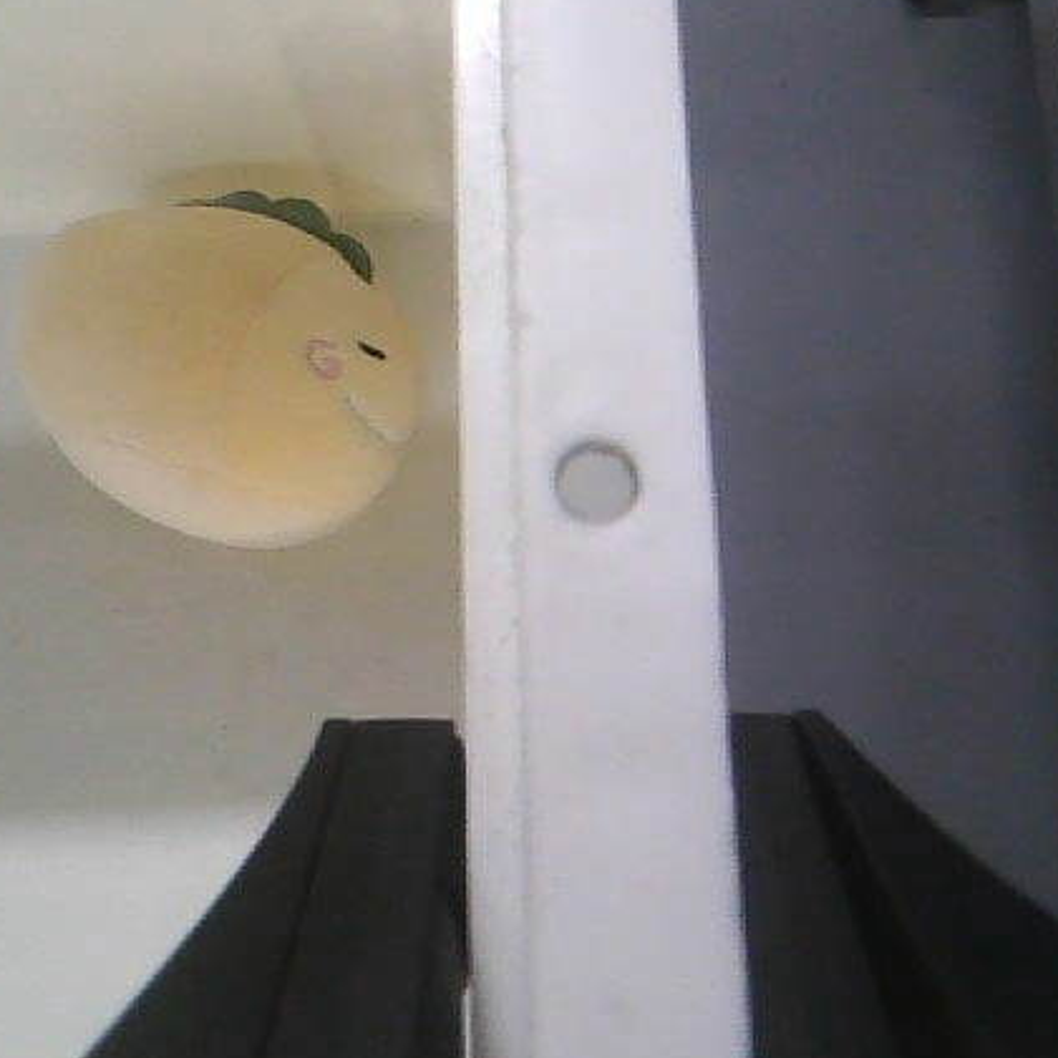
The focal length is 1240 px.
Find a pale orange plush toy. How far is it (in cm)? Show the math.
Pixel: (220, 366)
Edge pixels: (23, 369), (416, 369)
Size in the image = 416 - 23 = 393 px
Real size ~ 8.6 cm
Depth = focal length * real size / size in the image = 1240 * 8.6 / 393 = 27.1 cm
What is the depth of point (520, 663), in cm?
8.6
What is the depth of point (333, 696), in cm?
30.3
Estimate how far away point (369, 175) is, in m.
0.300
